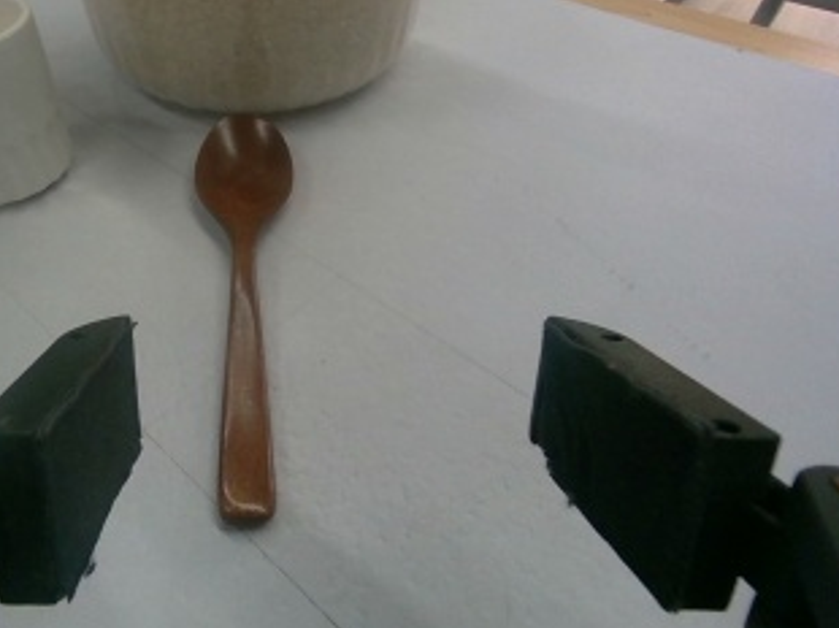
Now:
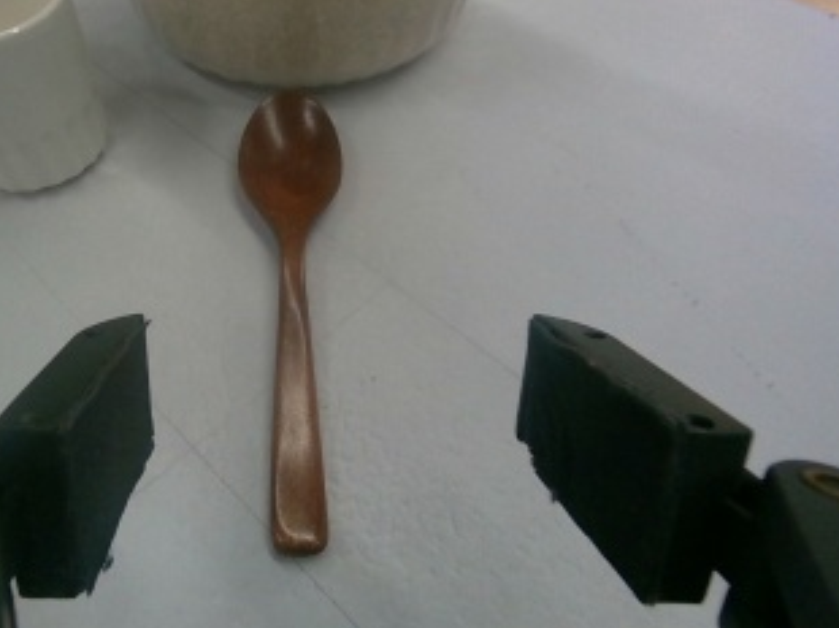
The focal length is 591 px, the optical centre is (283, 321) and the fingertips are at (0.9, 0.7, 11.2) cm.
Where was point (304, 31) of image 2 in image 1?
[254, 55]
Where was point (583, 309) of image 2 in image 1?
[526, 295]
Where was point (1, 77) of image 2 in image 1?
out of view
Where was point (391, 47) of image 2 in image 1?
[337, 72]
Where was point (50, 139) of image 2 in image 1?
[14, 153]
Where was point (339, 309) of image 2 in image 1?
[291, 302]
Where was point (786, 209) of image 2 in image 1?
[710, 206]
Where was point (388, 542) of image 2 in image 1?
[338, 512]
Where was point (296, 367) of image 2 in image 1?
[244, 351]
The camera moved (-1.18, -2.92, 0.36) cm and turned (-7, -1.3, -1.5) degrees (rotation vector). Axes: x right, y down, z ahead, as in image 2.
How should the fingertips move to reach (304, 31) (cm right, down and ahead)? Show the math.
Match in image 1: (254, 55)
Lens distortion: small
Without the rotation = (254, 55) rotated by (7, 1.3, 1.5) degrees = (274, -38)
Parallax in y = -38 - 31 = -69 px
Pixels from centre = -38 - 321 = -359 px
Depth = (focal length × move down - pixels from centre × move ahead) / parallax = (591 × (-2.92) - (-359) × 0.36) / (-69) = (-1725.72 - (-129.24)) / (-69) = -1596.48 / (-69) = 23.1 cm
Right of the camera = (x - centre x) × depth / focal length = (304 - 283) × 23.1 / 591 = 0.8 cm
Down from the camera = (y - centre y) × depth / focal length = (31 - 321) × 23.1 / 591 = -11.3 cm
From the fingertips = (right, down, depth) - fingertips = (0.8, -11.3, 23.1) - (0.9, 0.7, 11.2) = (-0.1, -12.0, 11.9) cm
Would the fingertips close on that exact spot? no
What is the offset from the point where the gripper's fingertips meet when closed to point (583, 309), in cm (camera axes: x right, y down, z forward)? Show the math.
Match in image 1: (526, 295)
Lens distortion: small
Without the rotation = (526, 295) rotated by (7, 1.3, 1.5) degrees = (547, 228)
Parallax in y = 228 - 309 = -81 px
Pixels from centre = 228 - 321 = -93 px
Depth = (focal length × move down - pixels from centre × move ahead) / parallax = (591 × (-2.92) - (-93) × 0.36) / (-81) = (-1725.72 - (-33.48)) / (-81) = -1692.24 / (-81) = 20.9 cm
Right of the camera = (x - centre x) × depth / focal length = (583 - 283) × 20.9 / 591 = 10.6 cm
Down from the camera = (y - centre y) × depth / focal length = (309 - 321) × 20.9 / 591 = -0.4 cm
From the fingertips = (right, down, depth) - fingertips = (10.6, -0.4, 20.9) - (0.9, 0.7, 11.2) = (9.7, -1.1, 9.7) cm
Would the fingertips close on that exact spot? no
